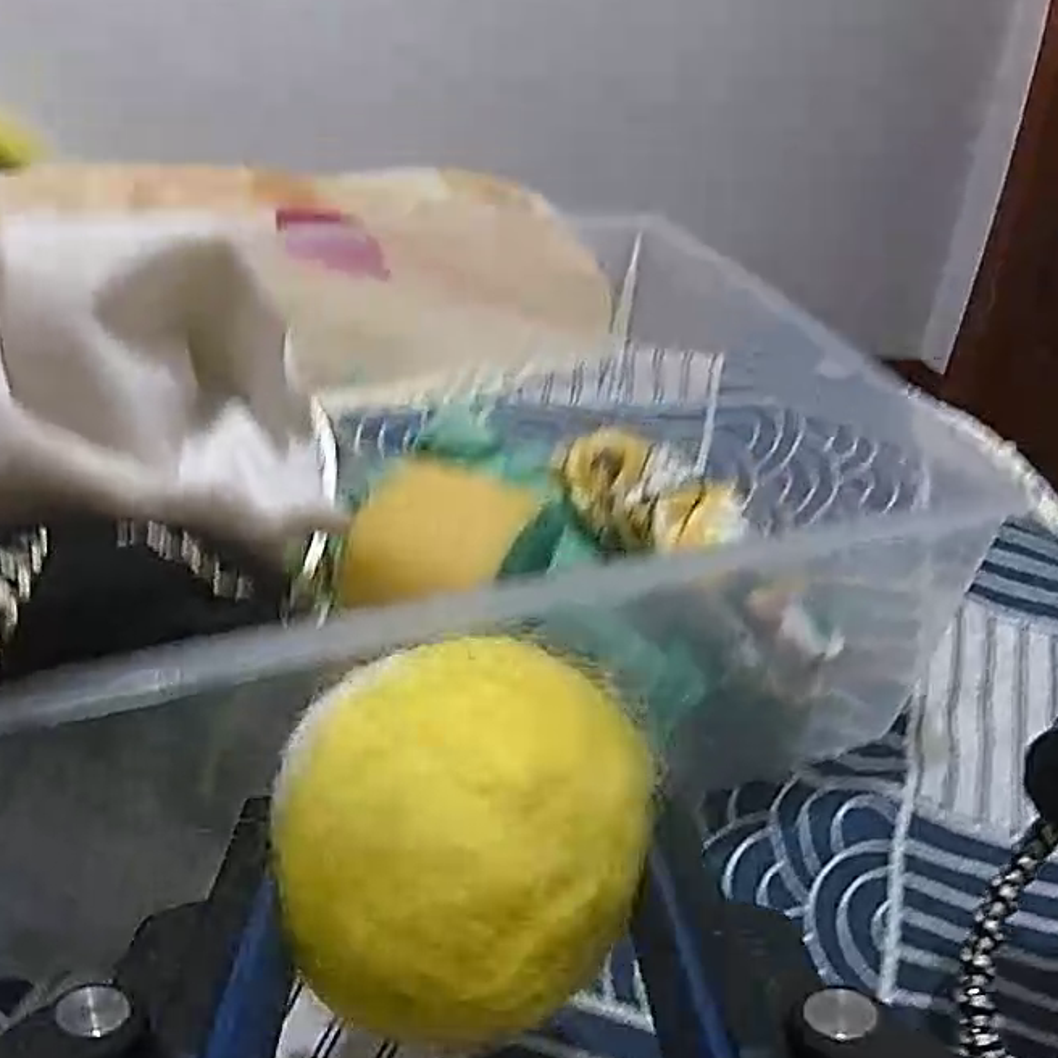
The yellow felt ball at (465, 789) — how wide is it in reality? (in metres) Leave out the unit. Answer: 0.040
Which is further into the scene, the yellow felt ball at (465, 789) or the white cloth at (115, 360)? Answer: white cloth
